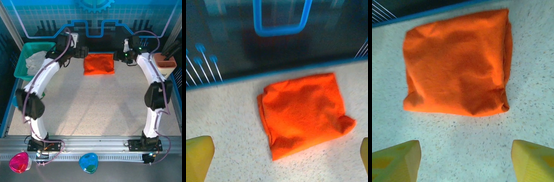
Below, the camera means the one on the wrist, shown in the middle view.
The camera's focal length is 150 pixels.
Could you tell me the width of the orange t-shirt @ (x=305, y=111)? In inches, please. 9.3 inches
